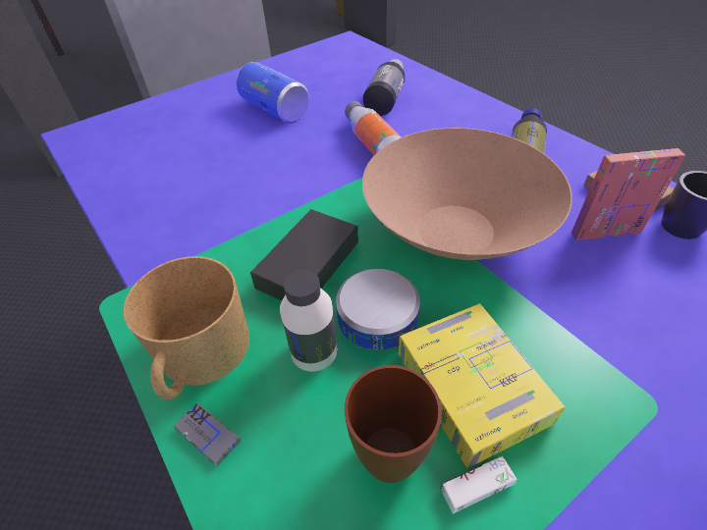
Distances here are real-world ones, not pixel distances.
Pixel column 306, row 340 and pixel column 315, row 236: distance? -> Roughly 6 in.
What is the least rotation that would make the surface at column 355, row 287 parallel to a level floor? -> Roughly 0°.
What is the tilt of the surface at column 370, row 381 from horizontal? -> Roughly 88°.
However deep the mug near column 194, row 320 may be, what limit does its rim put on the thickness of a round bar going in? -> Roughly 4 in.
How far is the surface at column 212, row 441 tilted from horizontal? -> Roughly 0°.
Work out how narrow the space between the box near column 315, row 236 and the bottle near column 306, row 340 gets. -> Roughly 1 in.
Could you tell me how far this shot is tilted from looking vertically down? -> Roughly 43°.
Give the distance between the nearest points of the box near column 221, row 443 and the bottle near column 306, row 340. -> Roughly 3 in.
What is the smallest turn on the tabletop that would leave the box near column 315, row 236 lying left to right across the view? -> Roughly 60°.
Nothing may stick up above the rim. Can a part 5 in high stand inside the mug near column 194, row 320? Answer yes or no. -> No.
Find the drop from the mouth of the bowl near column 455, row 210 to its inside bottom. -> Roughly 3 in.
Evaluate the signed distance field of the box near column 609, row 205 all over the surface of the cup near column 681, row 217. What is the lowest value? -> Roughly 1 in.
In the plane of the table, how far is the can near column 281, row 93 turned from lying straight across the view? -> Roughly 46°.
